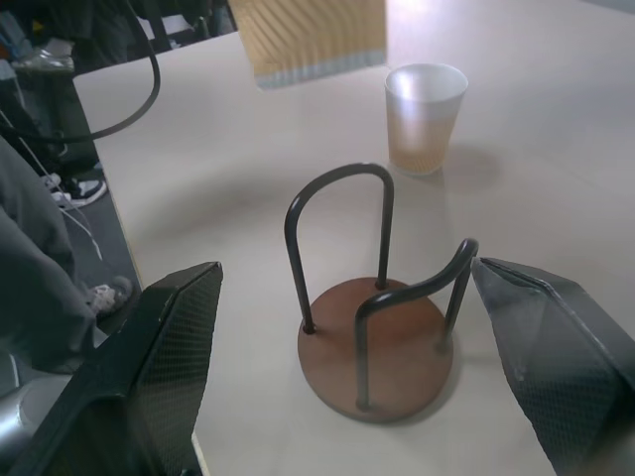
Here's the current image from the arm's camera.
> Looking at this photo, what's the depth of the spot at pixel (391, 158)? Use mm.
398 millimetres, roughly.
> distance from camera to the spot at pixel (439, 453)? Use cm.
Estimated at 22.4 centimetres.
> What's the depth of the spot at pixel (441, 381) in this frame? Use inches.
About 9.8 inches from the camera.
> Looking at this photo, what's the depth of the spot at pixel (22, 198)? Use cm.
Estimated at 83.7 centimetres.
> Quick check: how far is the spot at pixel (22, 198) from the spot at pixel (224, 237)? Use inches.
Around 29.0 inches, point to point.
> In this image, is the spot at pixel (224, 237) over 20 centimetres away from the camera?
yes
